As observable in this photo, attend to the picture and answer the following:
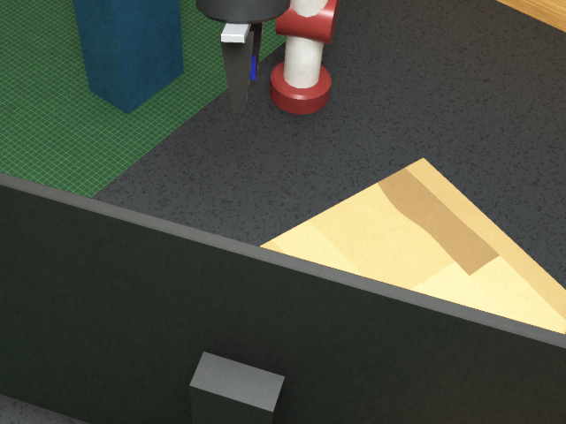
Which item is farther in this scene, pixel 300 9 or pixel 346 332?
pixel 300 9

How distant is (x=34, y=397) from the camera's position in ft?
2.156

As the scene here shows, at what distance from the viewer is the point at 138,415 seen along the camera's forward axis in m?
0.615

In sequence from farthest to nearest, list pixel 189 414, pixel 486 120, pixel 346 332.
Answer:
pixel 486 120, pixel 189 414, pixel 346 332

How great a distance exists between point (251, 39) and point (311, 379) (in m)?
0.252

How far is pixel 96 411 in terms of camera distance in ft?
2.089

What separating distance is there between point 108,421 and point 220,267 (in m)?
0.305

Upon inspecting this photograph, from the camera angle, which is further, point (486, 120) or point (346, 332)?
point (486, 120)

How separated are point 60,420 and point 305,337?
404mm

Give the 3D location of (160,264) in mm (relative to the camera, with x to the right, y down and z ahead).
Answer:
(-69, 30, 425)

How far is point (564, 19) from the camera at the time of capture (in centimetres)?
116.6

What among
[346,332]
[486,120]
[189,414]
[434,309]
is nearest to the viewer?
[434,309]

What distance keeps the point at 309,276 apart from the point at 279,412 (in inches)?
6.41

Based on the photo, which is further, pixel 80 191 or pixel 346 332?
pixel 80 191

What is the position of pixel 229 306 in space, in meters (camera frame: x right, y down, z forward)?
(-0.031, 0.055, 0.438)

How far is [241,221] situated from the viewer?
35.80 inches

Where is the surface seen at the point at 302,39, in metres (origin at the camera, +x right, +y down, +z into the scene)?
(0.024, -0.217, 0.946)

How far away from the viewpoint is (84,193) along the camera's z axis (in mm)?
1963

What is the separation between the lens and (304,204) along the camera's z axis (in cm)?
93.1

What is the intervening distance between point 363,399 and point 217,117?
0.608 meters

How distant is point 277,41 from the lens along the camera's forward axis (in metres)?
2.393

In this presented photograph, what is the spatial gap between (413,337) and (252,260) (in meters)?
0.096

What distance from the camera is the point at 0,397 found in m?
0.753
